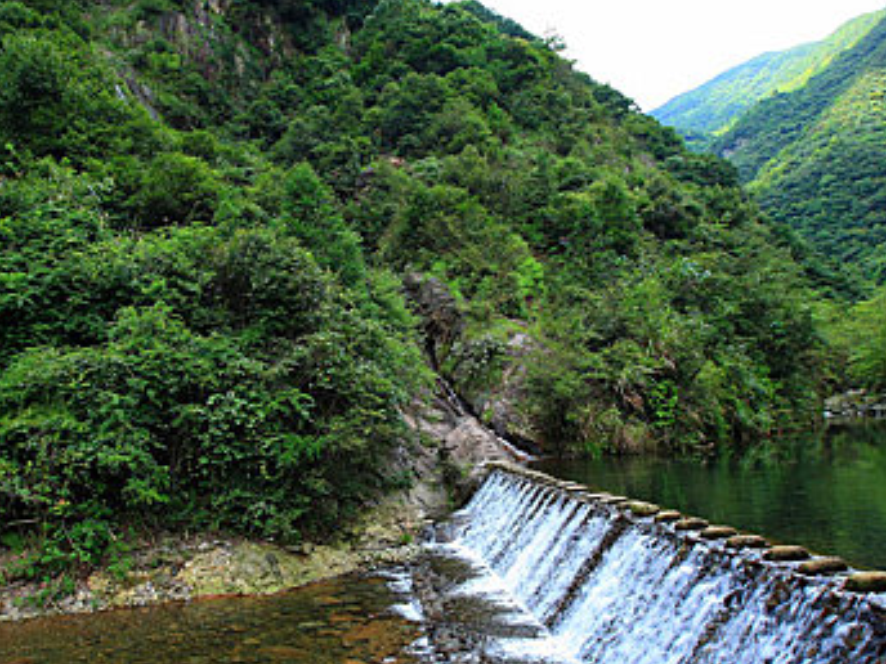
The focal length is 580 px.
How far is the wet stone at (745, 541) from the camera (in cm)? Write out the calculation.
Edge pixels: (726, 541), (767, 541)
Real size ≈ 37.5 cm
Size in pixels = 767 - 726 = 41 px
Distance from the camera = focal length · real size / size in pixels = 580 · 37.5 / 41 = 530.5 cm
